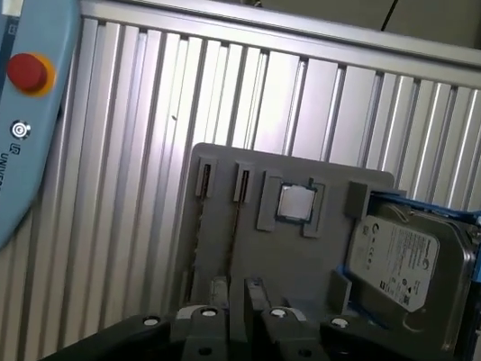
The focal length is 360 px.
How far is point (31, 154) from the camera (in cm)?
31.4
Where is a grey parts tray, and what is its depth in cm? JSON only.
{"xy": [265, 216], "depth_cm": 34.6}
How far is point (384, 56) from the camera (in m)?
0.351
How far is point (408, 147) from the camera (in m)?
0.362
